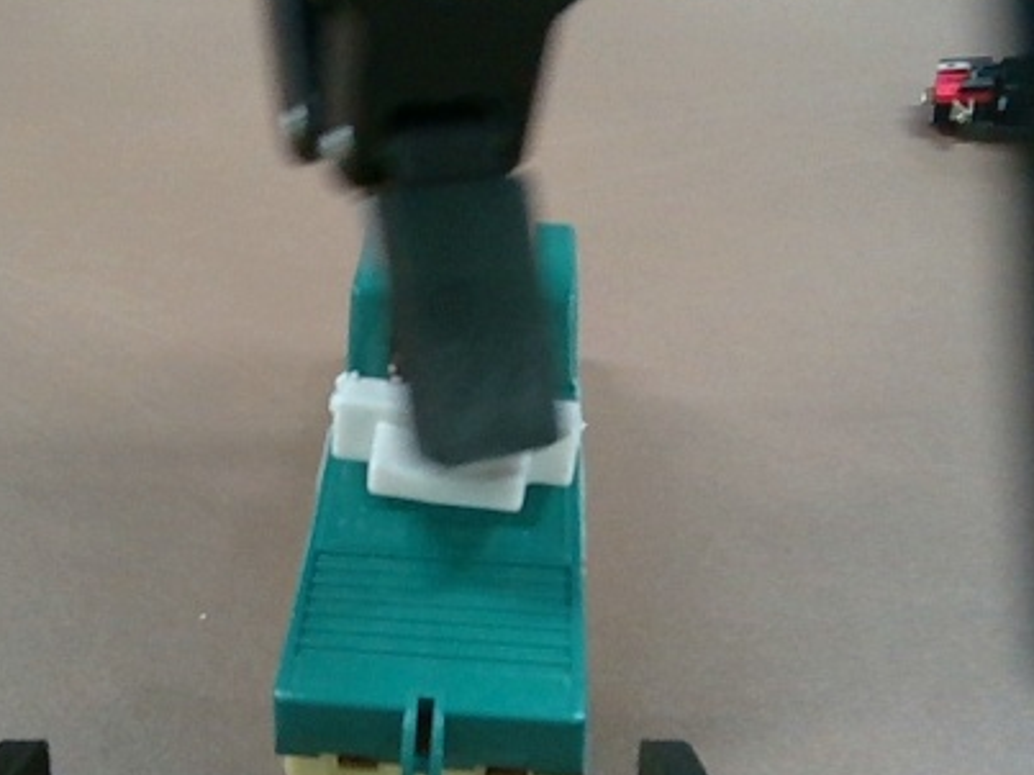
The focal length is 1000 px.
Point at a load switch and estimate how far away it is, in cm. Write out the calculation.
Position in the image: (437, 619)
Edges: (311, 526), (583, 526)
Size in the image = 583 - 311 = 272 px
Actual size ≈ 4.3 cm
Distance from the camera = focal length × actual size / size in the image = 1000 × 4.3 / 272 = 15.8 cm
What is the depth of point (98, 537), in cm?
20.0
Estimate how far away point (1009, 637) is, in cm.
17.6
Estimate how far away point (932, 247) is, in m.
0.276
